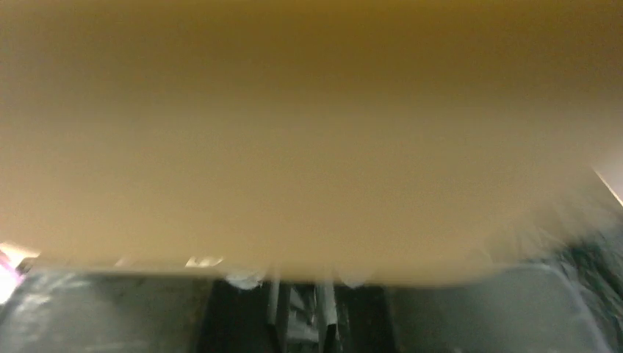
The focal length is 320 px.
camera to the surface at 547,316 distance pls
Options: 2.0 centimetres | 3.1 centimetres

3.1 centimetres

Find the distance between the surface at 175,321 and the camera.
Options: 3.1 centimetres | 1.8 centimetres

3.1 centimetres

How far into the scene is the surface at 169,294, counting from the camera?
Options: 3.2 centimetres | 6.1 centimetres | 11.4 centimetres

3.2 centimetres

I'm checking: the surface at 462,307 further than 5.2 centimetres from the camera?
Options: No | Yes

No

